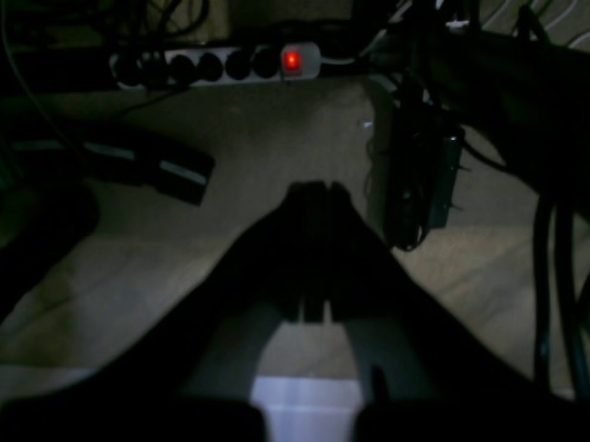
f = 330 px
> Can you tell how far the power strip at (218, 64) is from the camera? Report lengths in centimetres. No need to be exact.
47cm
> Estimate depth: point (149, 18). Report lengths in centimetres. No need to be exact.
52cm
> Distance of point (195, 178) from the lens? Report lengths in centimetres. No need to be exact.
65cm
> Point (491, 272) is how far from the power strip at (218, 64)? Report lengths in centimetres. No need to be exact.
75cm
